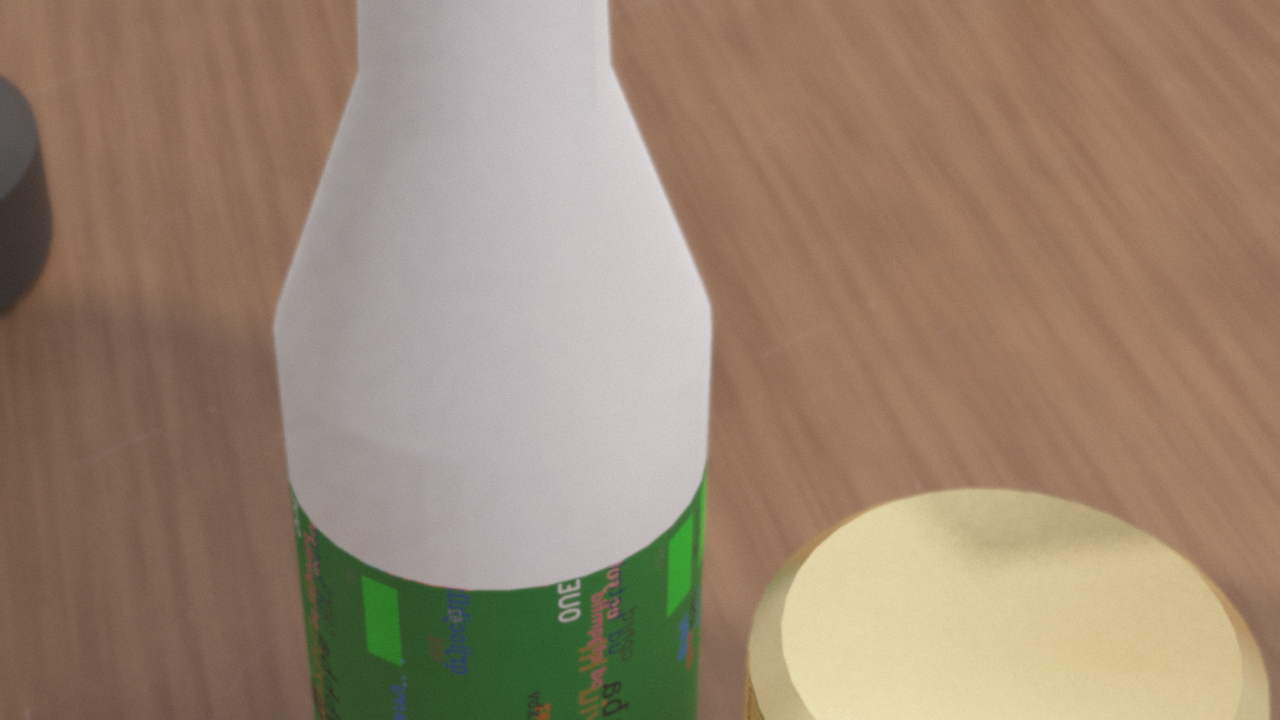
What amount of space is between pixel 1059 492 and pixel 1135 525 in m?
0.018

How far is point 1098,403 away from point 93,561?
222 mm

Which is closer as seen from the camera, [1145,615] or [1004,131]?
[1145,615]

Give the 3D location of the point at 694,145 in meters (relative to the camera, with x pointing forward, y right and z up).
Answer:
(0.610, 0.014, 0.055)

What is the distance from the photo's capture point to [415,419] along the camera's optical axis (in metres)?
0.301

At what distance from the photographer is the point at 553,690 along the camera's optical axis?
33.0cm

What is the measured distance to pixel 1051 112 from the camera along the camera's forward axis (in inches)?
24.58

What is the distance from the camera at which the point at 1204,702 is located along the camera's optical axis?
11.49 inches

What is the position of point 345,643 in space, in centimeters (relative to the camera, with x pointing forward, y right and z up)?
(33.4, -4.2, -4.0)

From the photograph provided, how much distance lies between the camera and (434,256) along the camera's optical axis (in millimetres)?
294

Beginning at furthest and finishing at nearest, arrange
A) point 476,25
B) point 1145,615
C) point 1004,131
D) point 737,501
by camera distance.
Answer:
point 1004,131
point 737,501
point 1145,615
point 476,25

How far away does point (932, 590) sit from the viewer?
30.7 centimetres

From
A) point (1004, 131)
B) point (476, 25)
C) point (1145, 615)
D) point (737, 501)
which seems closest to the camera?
point (476, 25)

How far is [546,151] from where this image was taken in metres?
0.291

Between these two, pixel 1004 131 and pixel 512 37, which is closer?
pixel 512 37

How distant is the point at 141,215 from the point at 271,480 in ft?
0.353

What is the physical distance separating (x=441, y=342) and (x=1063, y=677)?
0.290 ft

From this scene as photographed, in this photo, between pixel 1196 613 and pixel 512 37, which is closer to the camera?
pixel 512 37

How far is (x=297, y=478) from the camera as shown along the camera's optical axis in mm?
326

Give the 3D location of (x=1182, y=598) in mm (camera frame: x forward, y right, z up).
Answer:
(306, 70, -31)

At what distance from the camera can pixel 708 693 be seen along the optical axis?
1.505ft

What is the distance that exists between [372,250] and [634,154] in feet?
0.118

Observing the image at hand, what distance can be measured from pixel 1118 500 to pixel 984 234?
99 mm
